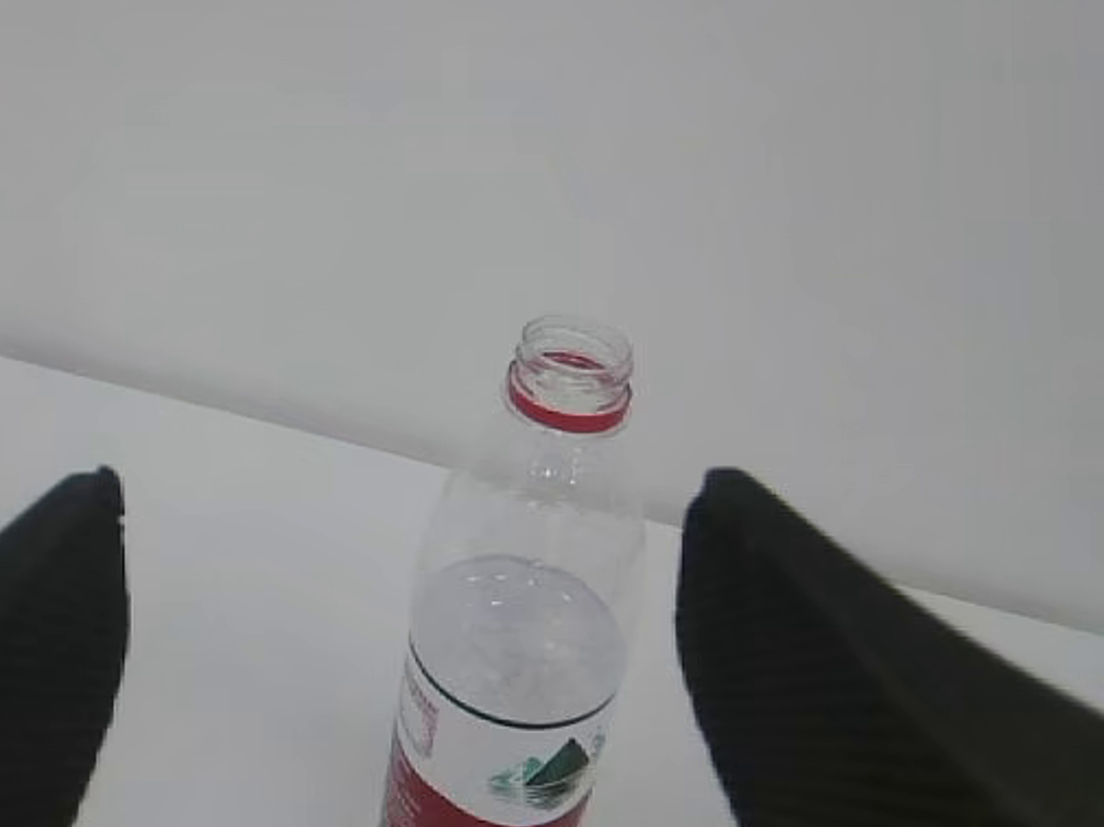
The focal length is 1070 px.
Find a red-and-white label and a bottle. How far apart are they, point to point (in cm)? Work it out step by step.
Red-and-white label: at (479, 784), depth ≈ 29.6 cm
Bottle: at (527, 578), depth ≈ 28.0 cm
Gap in the image plane ≈ 6.1 cm
Depth gap = 29.6 - 28.0 = 1.6 cm
Total distance = sqrt(gap in the image plane^2 + depth gap^2) = sqrt(6.1^2 + 1.6^2) = 6.3 cm
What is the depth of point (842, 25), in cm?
45.3
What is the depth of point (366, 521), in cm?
54.1
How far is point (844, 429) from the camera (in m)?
0.535
